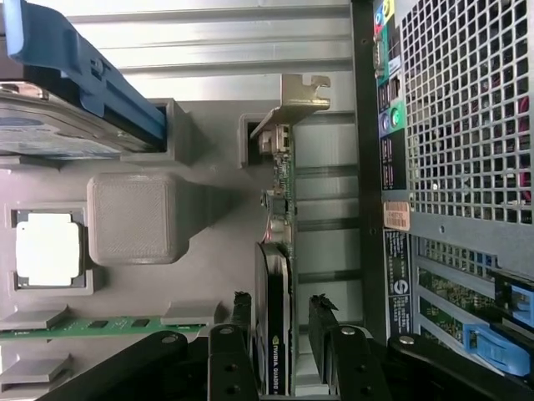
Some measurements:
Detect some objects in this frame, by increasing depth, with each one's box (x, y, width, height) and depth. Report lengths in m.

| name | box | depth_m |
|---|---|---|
| hard drive | [0, 0, 167, 159] | 0.099 |
| hard drive | [255, 243, 38, 152] | 0.167 |
| green RAM stick | [0, 316, 204, 25] | 0.224 |

